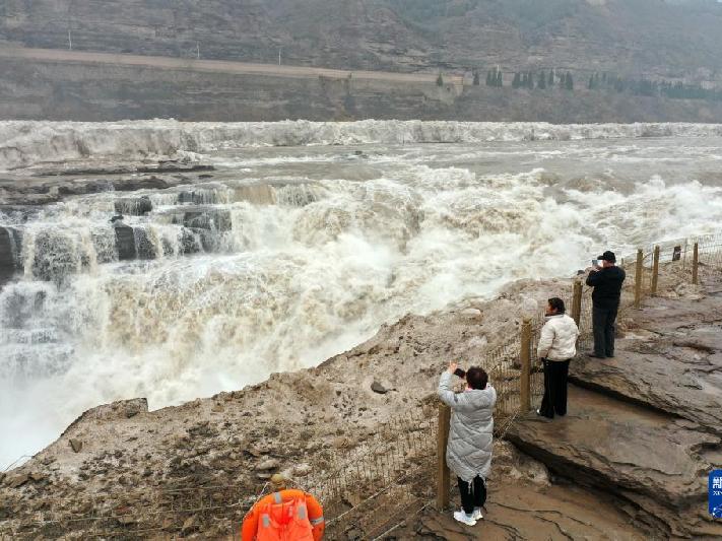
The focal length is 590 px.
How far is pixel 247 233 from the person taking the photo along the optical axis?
1581 cm

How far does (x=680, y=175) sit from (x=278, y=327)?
17.9 meters

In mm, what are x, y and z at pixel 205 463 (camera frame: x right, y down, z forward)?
(-1682, 2091, 6429)

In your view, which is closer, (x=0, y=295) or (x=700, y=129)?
(x=0, y=295)

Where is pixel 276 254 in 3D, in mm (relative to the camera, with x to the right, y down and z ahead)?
(-2034, -393, 14305)

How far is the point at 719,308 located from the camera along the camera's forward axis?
8.84 meters

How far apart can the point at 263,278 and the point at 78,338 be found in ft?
13.2

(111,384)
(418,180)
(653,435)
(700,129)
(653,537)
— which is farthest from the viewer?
(700,129)

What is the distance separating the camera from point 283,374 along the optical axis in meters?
8.60

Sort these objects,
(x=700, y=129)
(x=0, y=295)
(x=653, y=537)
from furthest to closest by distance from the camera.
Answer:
(x=700, y=129), (x=0, y=295), (x=653, y=537)

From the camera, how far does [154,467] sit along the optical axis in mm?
6433

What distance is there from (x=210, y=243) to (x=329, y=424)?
9.19 metres

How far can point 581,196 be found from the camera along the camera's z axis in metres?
19.5

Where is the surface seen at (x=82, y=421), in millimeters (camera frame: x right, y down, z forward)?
(-3517, 1914, 7539)

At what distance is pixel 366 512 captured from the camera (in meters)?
5.09

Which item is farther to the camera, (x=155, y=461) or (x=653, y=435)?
(x=155, y=461)

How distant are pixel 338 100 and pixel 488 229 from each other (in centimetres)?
4831

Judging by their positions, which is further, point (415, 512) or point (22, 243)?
point (22, 243)

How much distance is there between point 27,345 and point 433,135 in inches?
1505

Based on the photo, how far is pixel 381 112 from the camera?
6200 centimetres

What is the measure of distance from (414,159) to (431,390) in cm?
2243

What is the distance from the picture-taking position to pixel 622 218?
1778cm

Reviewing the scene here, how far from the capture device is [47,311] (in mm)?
13074
